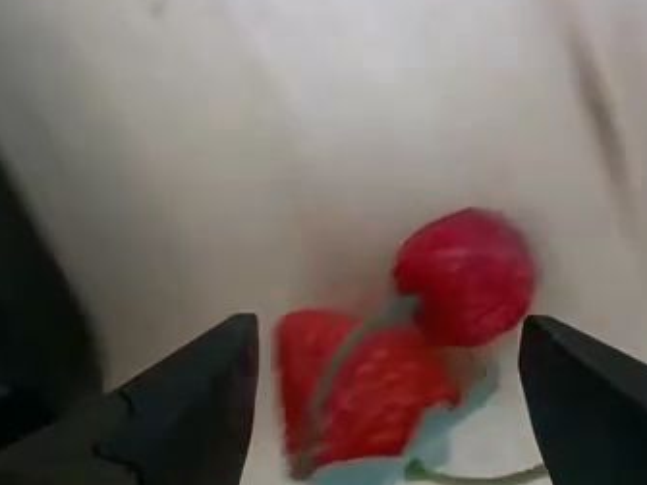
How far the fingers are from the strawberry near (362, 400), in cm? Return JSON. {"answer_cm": 1.8}
